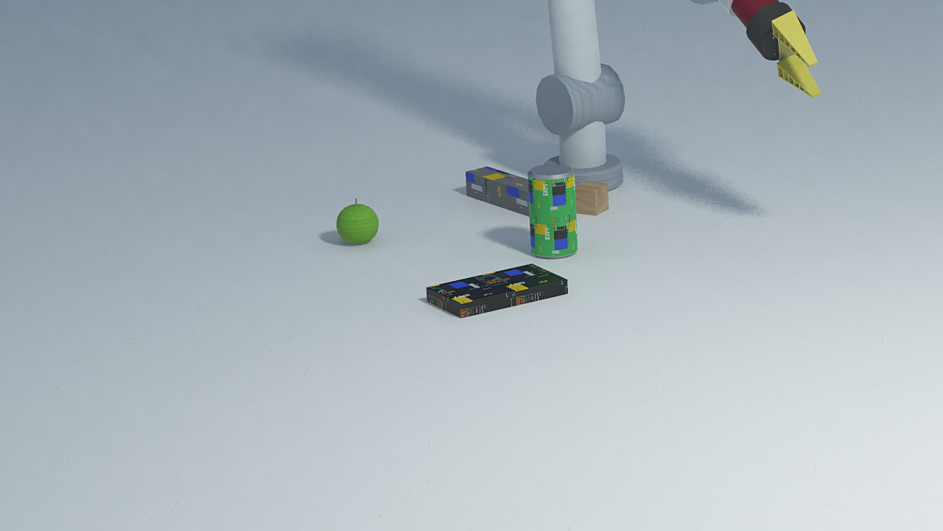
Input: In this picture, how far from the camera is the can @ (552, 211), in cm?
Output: about 472 cm
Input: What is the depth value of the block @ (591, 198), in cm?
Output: about 493 cm
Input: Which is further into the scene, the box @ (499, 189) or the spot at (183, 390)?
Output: the box @ (499, 189)
